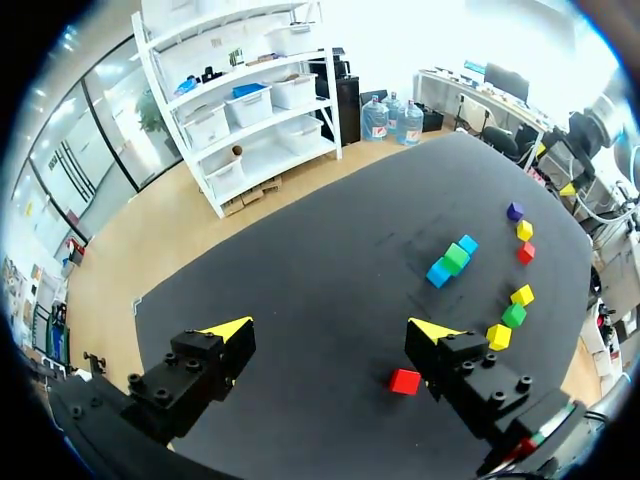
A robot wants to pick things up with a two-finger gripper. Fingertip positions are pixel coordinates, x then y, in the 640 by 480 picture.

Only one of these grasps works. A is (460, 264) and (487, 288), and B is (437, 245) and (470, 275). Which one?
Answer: B

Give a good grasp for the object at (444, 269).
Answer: [[442, 249], [453, 282]]

